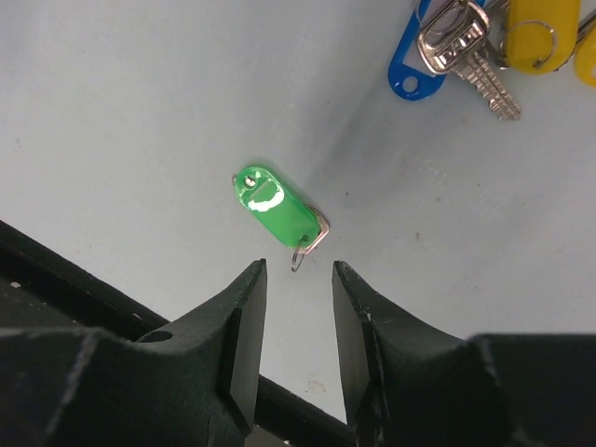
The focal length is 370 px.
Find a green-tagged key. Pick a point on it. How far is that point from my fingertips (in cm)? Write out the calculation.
Where the fingertips would meet: pixel (299, 267), depth ~ 14.9 cm
Green-tagged key: pixel (294, 223), depth ~ 17.9 cm
Ahead = object depth - fingertip depth = 17.9 - 14.9 = 3.0 cm
Right of the fingertips ~ -0.2 cm
Down from the fingertips ~ -1.8 cm
Straight-line distance = sqrt(ahead**2 + right**2 + down**2) = sqrt(3.0**2 + (-0.2)**2 + (-1.8)**2) = 3.5 cm
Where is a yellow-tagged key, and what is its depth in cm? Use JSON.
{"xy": [541, 25], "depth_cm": 12.5}
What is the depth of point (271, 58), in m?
0.152
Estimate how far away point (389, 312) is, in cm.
9.1
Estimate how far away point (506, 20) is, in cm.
13.1
